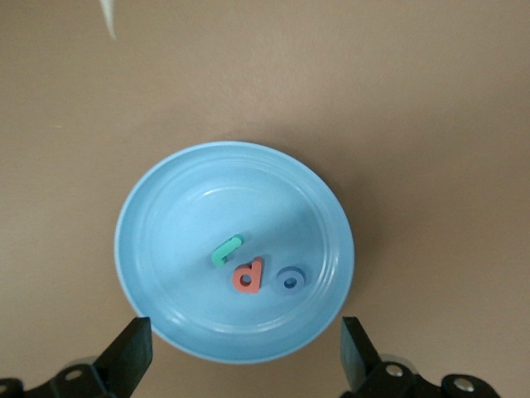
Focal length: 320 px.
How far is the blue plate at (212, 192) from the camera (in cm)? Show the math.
True span: about 19.5 cm
Opposite edges: (115, 252), (353, 252)
Span in the image = 353 - 115 = 238 px
Distance = focal length * true span / span in the image = 320 * 19.5 / 238 = 26.2 cm
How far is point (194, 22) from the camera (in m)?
0.246
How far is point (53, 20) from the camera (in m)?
0.248
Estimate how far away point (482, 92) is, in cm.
25.2
